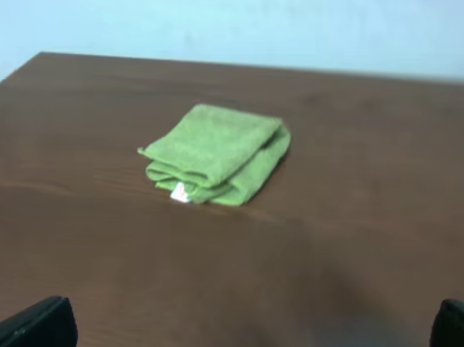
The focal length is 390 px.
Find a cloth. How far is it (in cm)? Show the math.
Location: (221, 149)
Edge pixels: (152, 144), (273, 167)
Apparent size = √((273 - 152)² + (167 - 144)²) = 123 px
Real size ≈ 15.0 cm
Distance from the camera = focal length × real size / apparent size = 390 × 15.0 / 123 = 47.6 cm
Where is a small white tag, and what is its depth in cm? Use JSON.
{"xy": [179, 196], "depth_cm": 43.7}
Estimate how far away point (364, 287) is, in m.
0.354
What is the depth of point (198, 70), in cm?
66.9
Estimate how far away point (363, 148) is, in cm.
50.1
